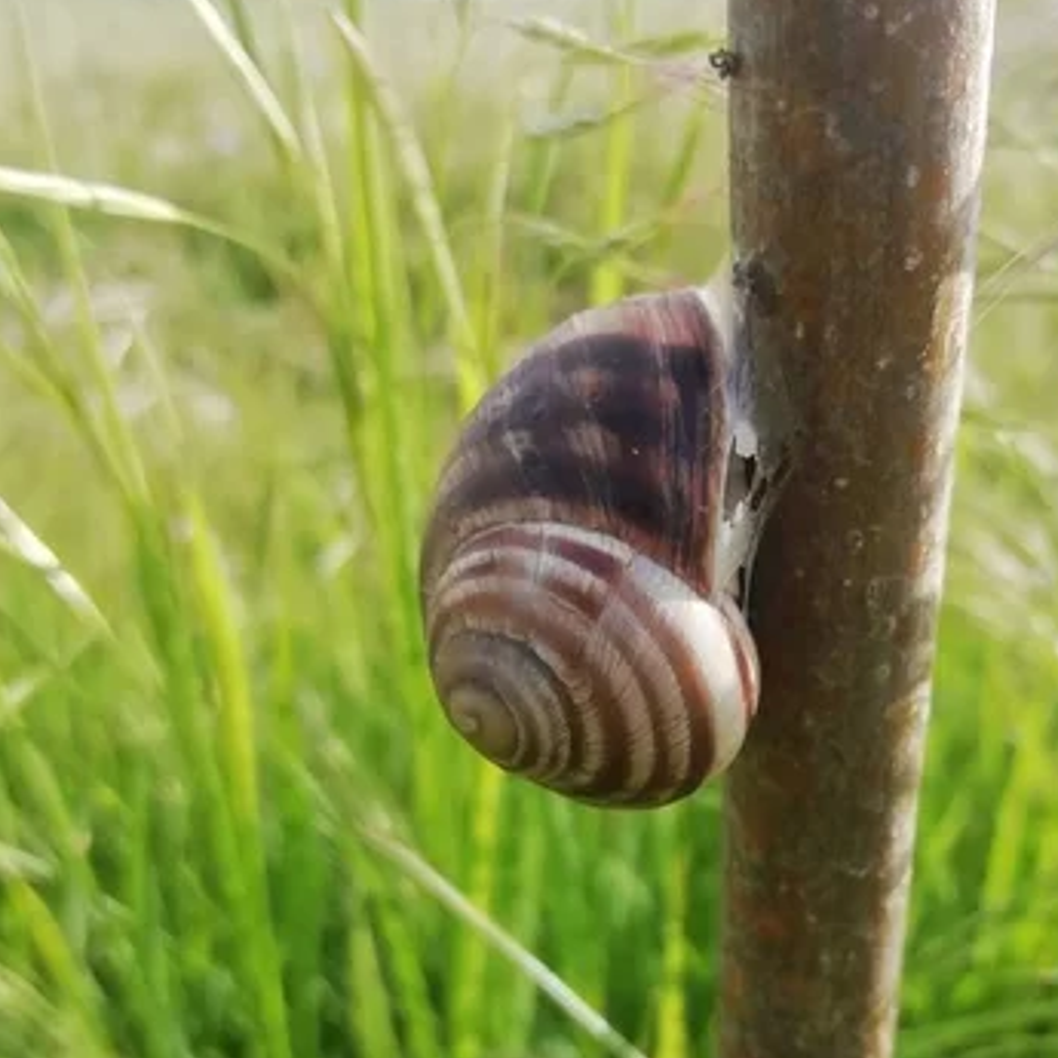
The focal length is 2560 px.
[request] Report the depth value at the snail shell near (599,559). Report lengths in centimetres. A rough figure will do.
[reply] ~16 cm
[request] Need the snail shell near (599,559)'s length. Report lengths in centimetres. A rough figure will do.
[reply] ~3 cm
